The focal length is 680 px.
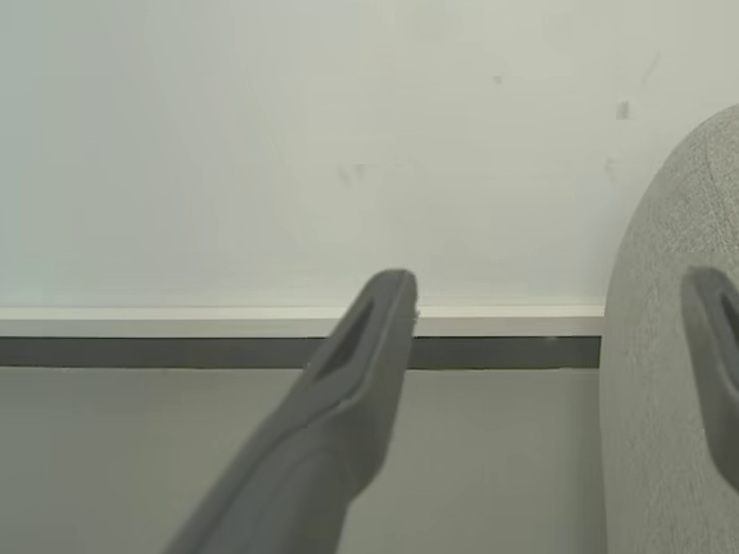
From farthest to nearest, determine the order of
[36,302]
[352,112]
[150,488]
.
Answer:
1. [36,302]
2. [150,488]
3. [352,112]

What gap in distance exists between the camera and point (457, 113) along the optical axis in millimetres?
477

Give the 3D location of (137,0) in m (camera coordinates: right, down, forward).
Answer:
(-0.147, -0.180, 0.489)

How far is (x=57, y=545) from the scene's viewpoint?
1.843ft

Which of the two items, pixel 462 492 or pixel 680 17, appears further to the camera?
pixel 462 492

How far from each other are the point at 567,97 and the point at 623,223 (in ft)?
0.37

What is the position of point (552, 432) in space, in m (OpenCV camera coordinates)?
(0.148, 0.132, 0.545)

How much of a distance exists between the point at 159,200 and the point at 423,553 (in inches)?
13.33

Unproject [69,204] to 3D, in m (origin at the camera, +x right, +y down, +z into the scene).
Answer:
(-0.228, -0.057, 0.607)

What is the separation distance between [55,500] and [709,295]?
599mm

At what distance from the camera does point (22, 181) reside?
60.3 centimetres

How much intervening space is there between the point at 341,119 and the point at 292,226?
10.6 cm

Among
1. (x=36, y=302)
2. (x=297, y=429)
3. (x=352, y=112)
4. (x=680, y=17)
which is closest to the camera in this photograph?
(x=297, y=429)

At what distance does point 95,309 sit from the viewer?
2.194 feet

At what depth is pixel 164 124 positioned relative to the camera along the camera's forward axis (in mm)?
542

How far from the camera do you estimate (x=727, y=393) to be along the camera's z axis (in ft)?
0.26

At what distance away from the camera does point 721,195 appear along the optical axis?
23.6cm

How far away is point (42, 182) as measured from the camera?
1.968 feet

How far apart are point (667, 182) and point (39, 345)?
60.8 cm

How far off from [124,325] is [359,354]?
594 mm

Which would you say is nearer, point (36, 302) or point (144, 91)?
point (144, 91)

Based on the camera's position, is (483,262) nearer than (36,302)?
Yes

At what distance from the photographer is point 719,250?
219 millimetres
